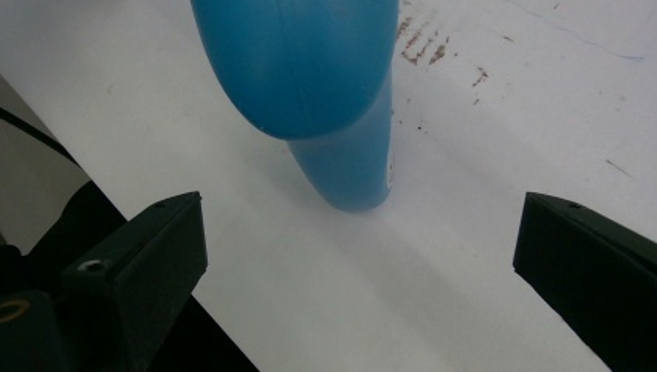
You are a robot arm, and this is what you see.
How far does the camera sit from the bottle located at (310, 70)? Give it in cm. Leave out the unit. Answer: 7.5
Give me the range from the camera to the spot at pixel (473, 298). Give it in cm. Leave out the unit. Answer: 19.9
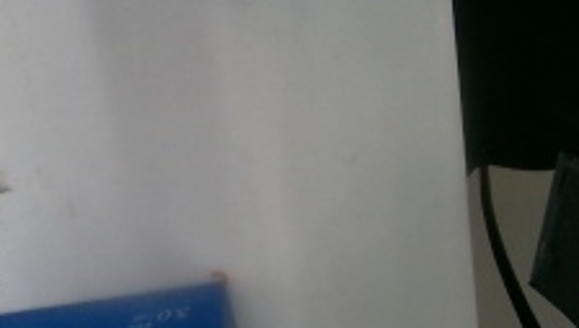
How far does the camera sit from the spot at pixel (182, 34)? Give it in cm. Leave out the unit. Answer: 28.6
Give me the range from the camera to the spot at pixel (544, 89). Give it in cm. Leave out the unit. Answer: 43.2
